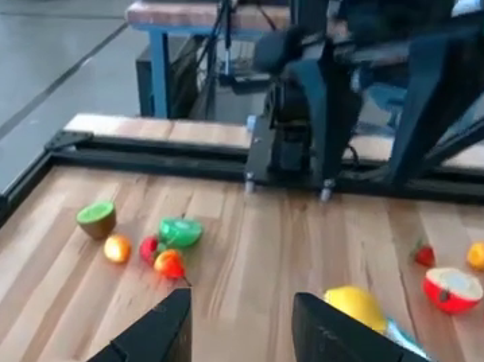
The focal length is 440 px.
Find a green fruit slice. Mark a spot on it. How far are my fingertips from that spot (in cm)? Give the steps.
Where the fingertips would meet: at (242, 317), depth ≈ 11.0 cm
Green fruit slice: at (93, 213), depth ≈ 53.9 cm
Forward = object depth - fingertip depth = 53.9 - 11.0 = 42.9 cm
Right of the fingertips ≈ -14.4 cm
Down from the fingertips ≈ -5.4 cm
Distance = √(forward² + right² + down²) = √(42.9² + (-14.4)² + (-5.4)²) = 45.6 cm
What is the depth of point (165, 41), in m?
1.58
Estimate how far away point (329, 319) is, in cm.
8.8
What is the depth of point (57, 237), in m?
0.55
